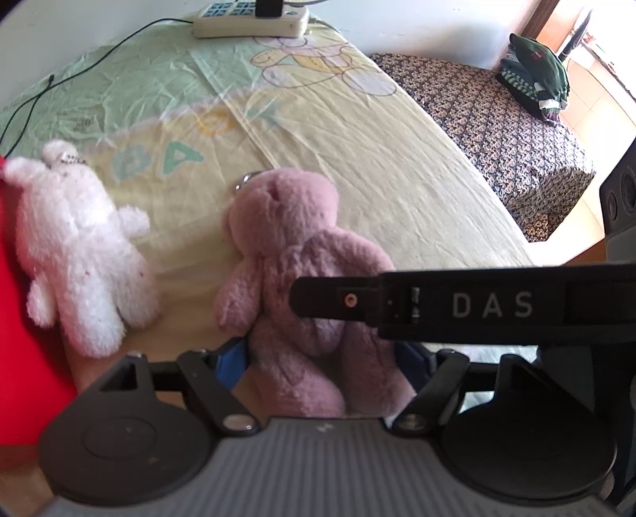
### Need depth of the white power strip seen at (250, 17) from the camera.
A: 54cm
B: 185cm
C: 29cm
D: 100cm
C

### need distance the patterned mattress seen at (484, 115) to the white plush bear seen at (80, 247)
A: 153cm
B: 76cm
B

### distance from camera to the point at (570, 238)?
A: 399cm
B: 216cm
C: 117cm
C

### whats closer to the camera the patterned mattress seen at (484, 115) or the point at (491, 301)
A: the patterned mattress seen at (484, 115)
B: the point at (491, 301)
B

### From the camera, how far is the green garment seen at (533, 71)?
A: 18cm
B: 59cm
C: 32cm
B

